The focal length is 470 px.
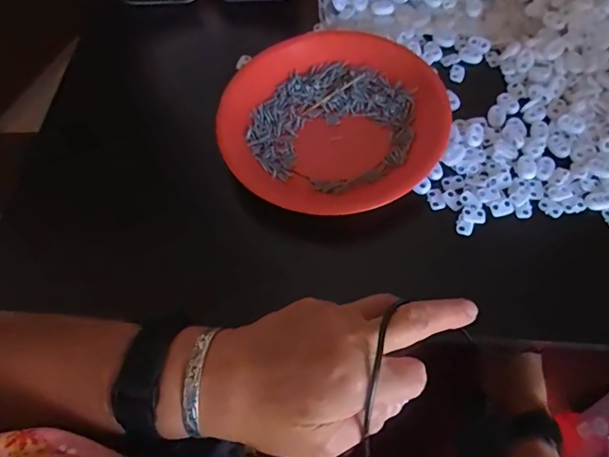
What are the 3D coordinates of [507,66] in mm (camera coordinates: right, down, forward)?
(191, -152, 436)

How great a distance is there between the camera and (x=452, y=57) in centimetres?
45.8

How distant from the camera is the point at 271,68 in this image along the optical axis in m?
0.451

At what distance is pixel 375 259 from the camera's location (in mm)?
412

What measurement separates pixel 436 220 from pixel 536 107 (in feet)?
0.478

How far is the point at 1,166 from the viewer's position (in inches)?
51.55

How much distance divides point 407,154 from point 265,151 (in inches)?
4.85

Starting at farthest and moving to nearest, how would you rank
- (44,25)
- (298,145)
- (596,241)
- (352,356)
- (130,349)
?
1. (44,25)
2. (298,145)
3. (596,241)
4. (130,349)
5. (352,356)

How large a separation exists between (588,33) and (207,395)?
0.451 metres

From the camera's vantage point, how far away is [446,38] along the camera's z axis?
46.6 centimetres

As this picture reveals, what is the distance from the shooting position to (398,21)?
0.478 meters

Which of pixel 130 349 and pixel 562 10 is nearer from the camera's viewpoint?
pixel 130 349

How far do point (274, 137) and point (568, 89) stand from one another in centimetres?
26.7

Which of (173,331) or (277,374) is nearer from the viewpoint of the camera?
(277,374)

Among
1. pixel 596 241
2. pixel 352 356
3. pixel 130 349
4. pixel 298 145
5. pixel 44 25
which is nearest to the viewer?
pixel 352 356

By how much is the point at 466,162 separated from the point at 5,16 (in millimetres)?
1113

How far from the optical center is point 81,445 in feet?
0.788

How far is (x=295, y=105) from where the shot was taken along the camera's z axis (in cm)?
44.4

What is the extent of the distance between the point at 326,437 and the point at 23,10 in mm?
1186

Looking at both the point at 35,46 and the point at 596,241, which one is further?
the point at 35,46

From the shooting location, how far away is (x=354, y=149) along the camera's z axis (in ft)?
1.370

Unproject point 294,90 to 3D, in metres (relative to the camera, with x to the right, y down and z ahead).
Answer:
(-0.009, -0.128, 0.447)

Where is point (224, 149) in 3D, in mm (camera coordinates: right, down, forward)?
(-67, -67, 411)
